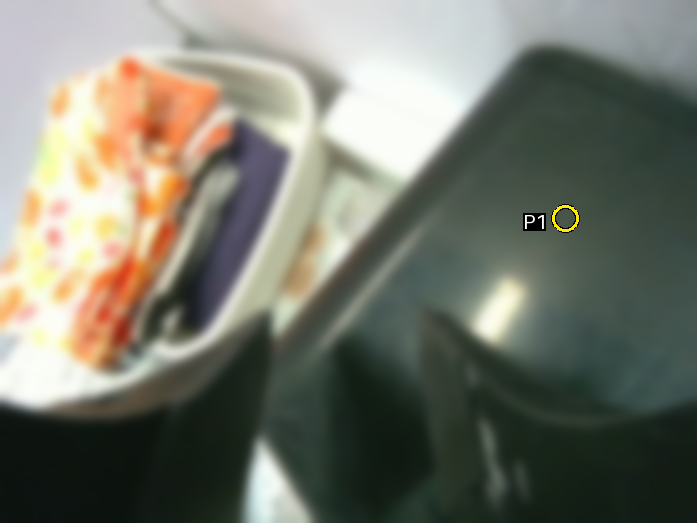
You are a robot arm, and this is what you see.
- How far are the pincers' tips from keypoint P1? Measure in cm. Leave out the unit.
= 8.1
